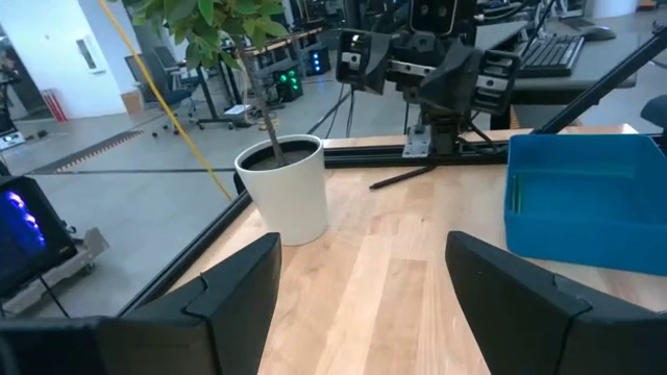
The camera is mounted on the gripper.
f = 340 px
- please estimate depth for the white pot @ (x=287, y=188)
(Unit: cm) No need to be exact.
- It's about 46 cm away.
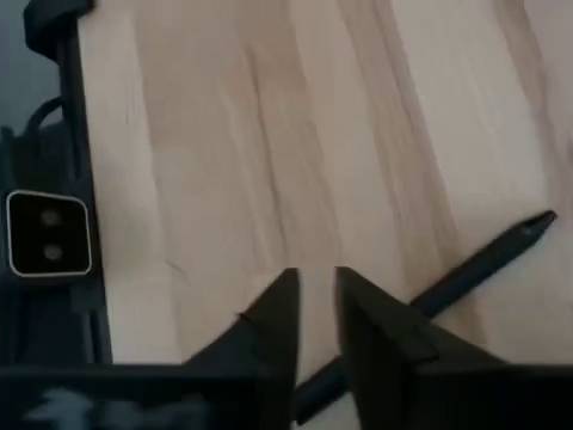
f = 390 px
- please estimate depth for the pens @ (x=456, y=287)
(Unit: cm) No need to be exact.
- It's about 15 cm away.
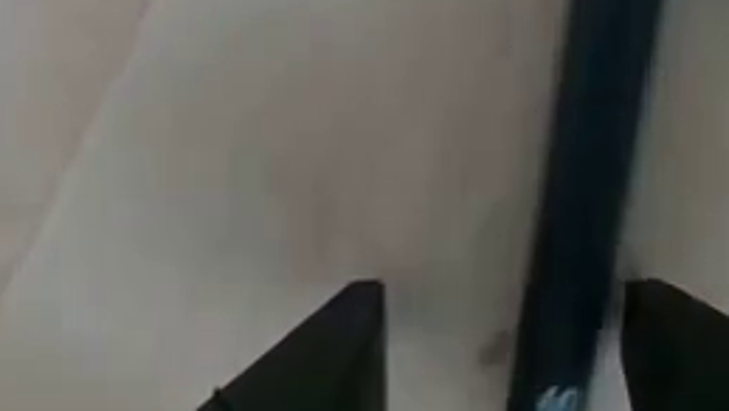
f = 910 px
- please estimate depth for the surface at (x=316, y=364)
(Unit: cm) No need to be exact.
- It's about 8 cm away.
